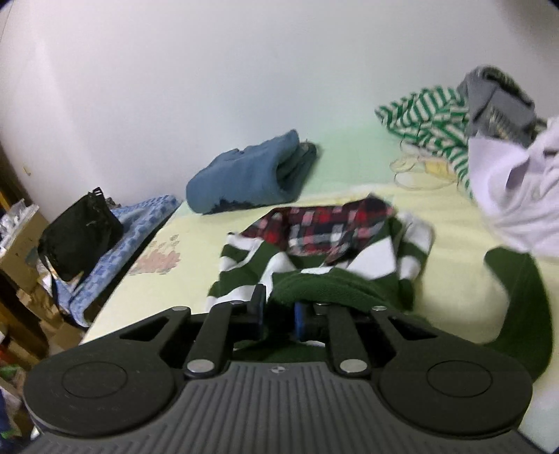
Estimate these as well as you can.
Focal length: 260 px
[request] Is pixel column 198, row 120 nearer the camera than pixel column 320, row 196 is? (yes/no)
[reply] no
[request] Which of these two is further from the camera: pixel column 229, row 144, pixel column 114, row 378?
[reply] pixel column 229, row 144
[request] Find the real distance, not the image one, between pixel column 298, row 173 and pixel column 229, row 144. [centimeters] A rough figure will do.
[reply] 26
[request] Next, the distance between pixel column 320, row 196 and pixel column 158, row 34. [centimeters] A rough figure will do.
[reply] 54
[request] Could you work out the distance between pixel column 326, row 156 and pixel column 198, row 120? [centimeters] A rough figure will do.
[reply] 34
